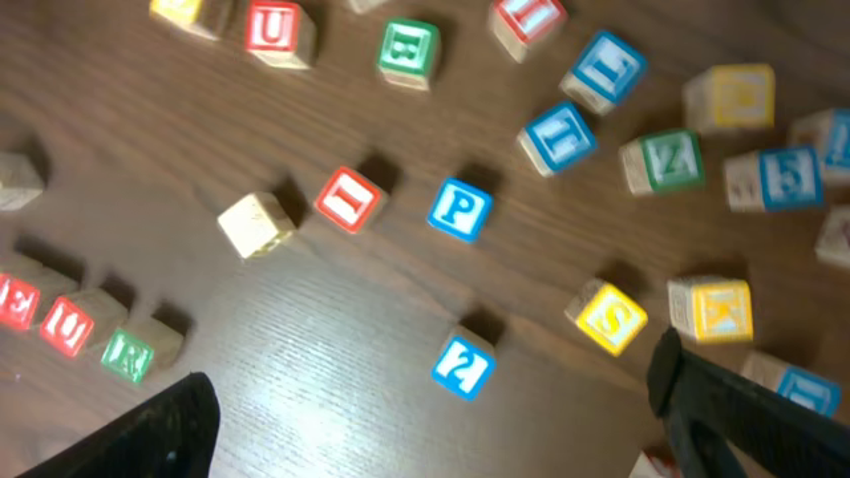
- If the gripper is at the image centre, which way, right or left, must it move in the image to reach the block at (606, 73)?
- right
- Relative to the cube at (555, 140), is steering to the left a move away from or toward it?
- away from
